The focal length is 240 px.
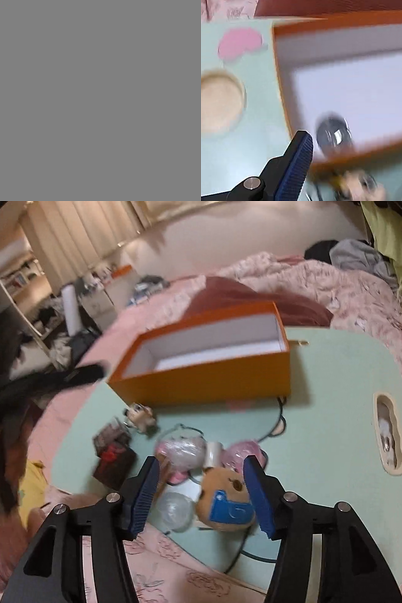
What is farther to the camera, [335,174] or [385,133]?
[385,133]

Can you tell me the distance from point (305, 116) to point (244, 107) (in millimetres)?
65

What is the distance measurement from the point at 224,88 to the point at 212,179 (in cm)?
10.2

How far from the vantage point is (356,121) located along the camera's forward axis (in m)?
0.233

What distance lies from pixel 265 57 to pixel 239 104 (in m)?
0.064

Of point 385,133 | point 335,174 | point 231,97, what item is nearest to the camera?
point 335,174

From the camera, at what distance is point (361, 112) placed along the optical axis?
0.779 feet

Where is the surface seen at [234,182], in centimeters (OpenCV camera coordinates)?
(-6.7, 7.6, 20.7)

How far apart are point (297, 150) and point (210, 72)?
200mm

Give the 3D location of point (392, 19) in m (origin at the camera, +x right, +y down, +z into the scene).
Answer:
(0.093, -0.086, 0.224)

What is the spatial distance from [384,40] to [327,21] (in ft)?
0.254

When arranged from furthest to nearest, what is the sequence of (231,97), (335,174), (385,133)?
1. (231,97)
2. (385,133)
3. (335,174)

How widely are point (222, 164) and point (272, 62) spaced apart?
0.412 feet

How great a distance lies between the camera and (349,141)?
0.224m

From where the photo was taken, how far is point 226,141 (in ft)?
0.741

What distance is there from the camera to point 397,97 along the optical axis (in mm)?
244

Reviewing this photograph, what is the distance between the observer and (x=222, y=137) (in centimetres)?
22.8

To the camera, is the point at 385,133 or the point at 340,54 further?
the point at 340,54

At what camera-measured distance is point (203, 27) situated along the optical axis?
29.7cm

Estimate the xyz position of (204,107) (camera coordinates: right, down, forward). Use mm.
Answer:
(-111, 10, 251)

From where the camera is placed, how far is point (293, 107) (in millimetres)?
241

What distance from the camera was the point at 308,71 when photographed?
10.20 inches
